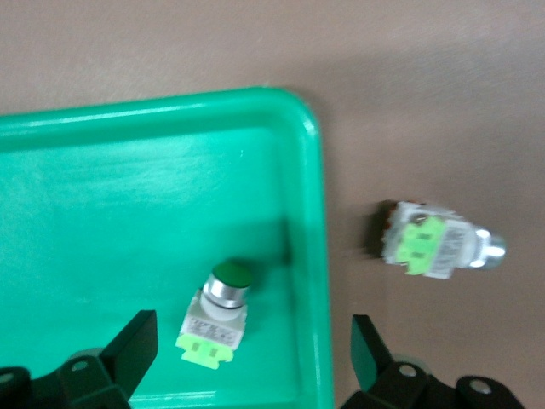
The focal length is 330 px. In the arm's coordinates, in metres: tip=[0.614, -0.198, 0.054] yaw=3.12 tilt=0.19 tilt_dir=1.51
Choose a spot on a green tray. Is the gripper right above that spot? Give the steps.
Green tray: at (128, 198)
Where the gripper would land: (260, 276)
Gap right in the image ~ -0.080 m
Gap up in the image ~ 0.056 m
Image right, in the arm's axes = (cos(yaw), sin(yaw)) = (cos(3.12), sin(3.12)) = (-1.000, 0.022)
Image up, in the arm's axes = (-sin(yaw), cos(yaw)) = (-0.022, -1.000)
Move = gap right * image right + gap up * image up = -0.080 * (-1.000, 0.022) + 0.056 * (-0.022, -1.000) = (0.079, -0.058) m
Goal = tip + move = (0.614, -0.198) + (0.079, -0.058) = (0.693, -0.256) m
Distance to move = sqrt(0.079**2 + (-0.058)**2) = 0.098 m
Lined up (within 0.02 m)? 0.098 >= 0.02, so no
